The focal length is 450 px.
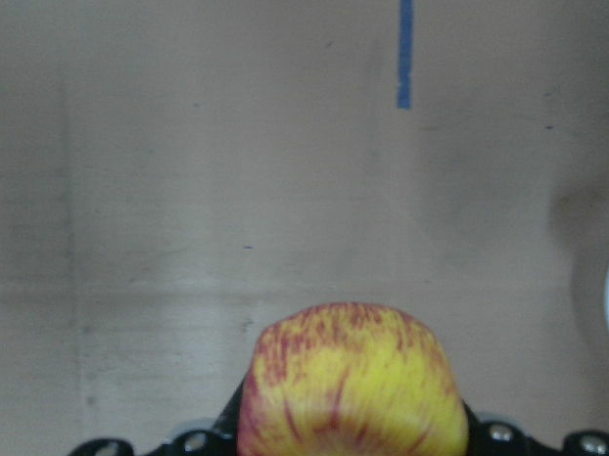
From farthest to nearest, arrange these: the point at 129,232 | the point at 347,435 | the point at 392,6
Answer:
the point at 129,232 > the point at 392,6 > the point at 347,435

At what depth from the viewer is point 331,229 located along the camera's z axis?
34.6 centimetres

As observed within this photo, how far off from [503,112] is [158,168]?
0.260 metres

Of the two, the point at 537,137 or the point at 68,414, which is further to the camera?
the point at 68,414

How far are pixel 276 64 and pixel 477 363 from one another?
27.7cm

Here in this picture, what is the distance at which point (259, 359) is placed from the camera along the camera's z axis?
13.3 centimetres

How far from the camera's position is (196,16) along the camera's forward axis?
1.073ft

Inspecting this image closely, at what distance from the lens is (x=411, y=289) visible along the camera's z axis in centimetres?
35.1

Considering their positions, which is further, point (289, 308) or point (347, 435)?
point (289, 308)

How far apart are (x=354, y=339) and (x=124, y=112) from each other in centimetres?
27.9

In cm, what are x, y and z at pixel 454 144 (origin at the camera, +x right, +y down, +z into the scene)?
(11.2, -6.2, 33.8)

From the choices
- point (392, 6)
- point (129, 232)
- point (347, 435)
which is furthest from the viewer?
point (129, 232)

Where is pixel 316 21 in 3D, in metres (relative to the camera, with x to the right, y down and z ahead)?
(0.009, -0.149, 0.327)

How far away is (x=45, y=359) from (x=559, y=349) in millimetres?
406

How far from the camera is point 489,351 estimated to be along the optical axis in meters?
0.357

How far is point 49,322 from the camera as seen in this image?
356 millimetres

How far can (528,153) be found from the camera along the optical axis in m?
0.338

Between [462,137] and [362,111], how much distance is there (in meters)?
0.077

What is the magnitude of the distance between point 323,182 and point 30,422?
30.4cm

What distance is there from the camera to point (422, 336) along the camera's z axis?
14.0 cm

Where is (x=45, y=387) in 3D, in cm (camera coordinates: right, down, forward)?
(-20.7, 12.7, 36.2)

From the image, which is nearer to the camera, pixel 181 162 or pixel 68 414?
pixel 181 162

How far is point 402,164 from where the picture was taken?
1.115 ft
